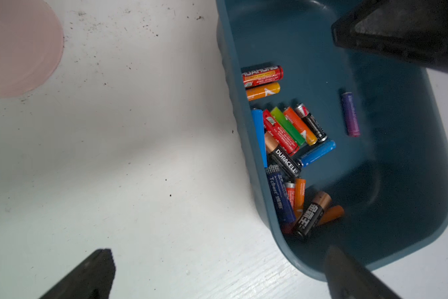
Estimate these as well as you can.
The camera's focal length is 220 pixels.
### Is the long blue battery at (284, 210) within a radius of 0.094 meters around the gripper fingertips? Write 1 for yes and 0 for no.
0

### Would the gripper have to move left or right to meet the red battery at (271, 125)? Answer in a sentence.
To center on the red battery at (271, 125), the arm must translate right.

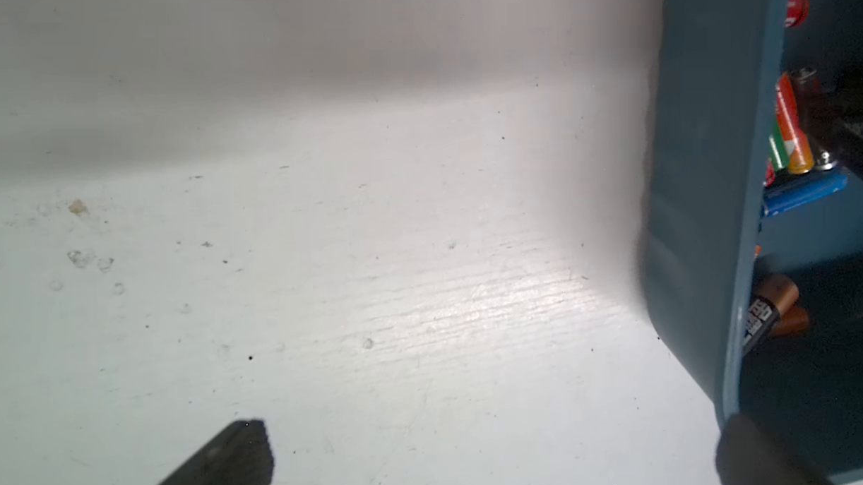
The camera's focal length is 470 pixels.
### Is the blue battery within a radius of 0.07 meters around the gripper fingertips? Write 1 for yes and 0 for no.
0

